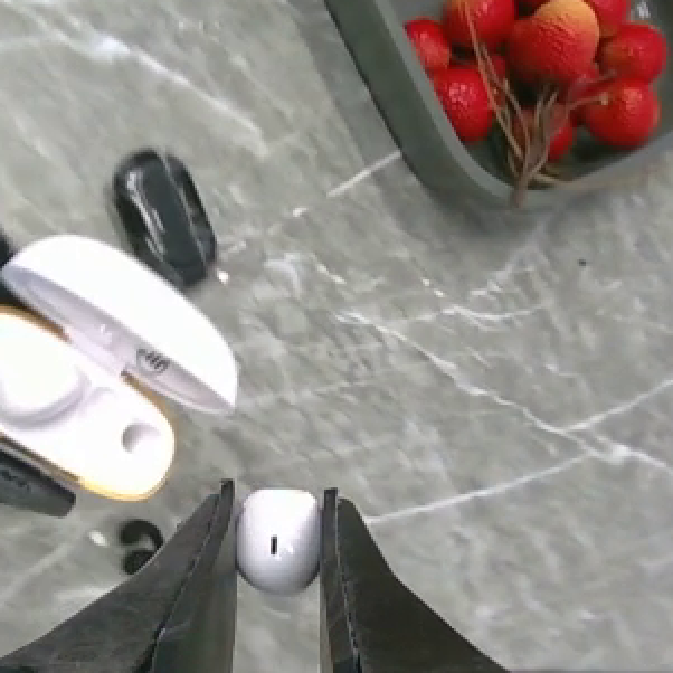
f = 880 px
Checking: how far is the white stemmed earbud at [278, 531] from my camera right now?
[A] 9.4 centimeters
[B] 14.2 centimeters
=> B
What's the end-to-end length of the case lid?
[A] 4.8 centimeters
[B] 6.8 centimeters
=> A
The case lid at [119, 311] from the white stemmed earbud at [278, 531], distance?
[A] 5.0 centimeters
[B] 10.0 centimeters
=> A
